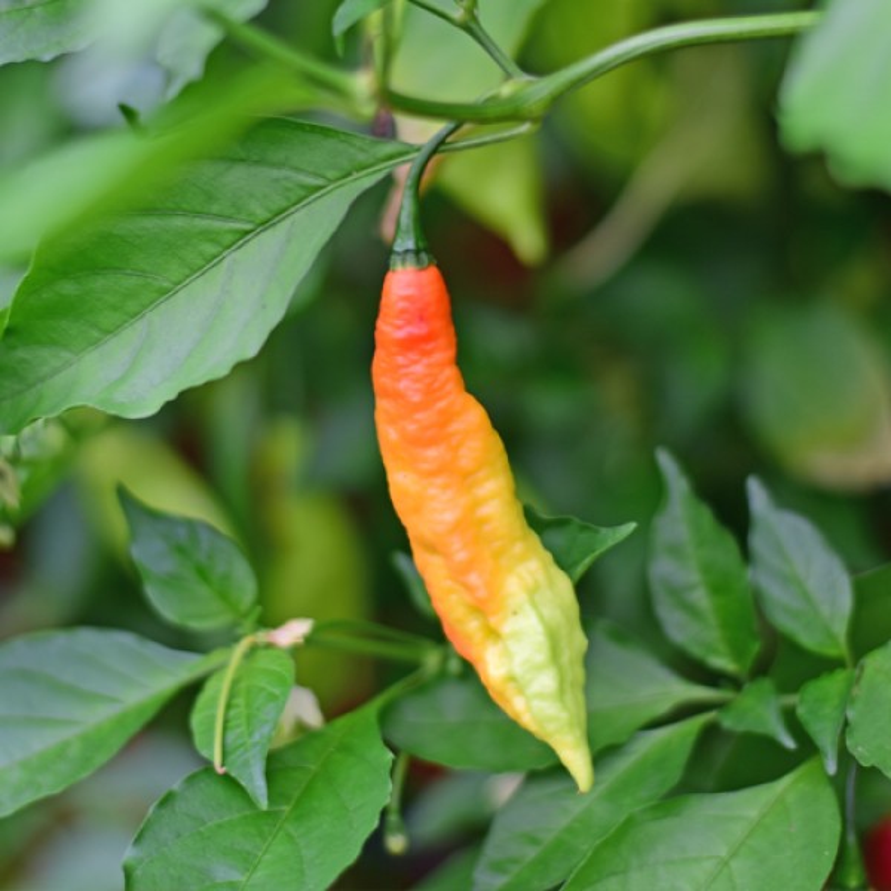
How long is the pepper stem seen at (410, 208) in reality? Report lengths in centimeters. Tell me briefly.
2 centimetres, roughly.
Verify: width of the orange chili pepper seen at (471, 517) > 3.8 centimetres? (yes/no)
no
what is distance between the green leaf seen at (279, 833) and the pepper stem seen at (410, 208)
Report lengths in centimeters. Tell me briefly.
Close to 9 centimetres.
